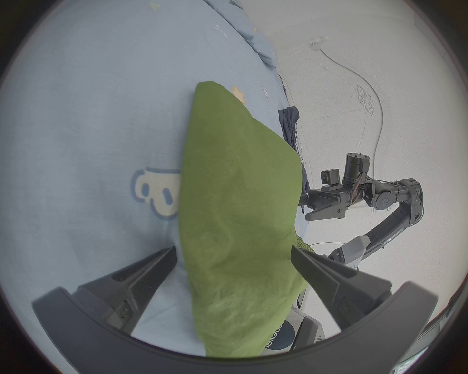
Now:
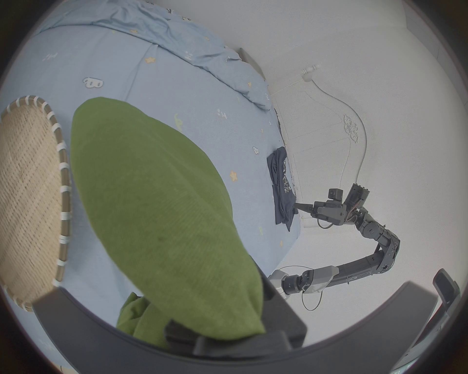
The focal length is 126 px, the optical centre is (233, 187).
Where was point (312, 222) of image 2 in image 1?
hidden
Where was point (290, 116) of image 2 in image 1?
[297, 83]
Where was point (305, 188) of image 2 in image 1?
[315, 164]
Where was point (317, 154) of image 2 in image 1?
[329, 125]
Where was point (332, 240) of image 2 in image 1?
[347, 227]
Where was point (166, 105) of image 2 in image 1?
out of view
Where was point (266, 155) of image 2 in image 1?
[277, 107]
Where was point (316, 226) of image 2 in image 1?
hidden
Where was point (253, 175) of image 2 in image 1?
[265, 116]
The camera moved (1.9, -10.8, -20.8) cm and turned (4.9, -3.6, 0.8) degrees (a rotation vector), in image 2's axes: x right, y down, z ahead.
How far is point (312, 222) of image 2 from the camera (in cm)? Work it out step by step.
Same point in image 1: hidden, so can't triangulate
Estimated depth ≈ 86.4 cm
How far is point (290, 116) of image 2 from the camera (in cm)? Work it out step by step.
Same point in image 1: (297, 83)
Lens distortion: too large to triangulate
Estimated depth ≈ 97.5 cm
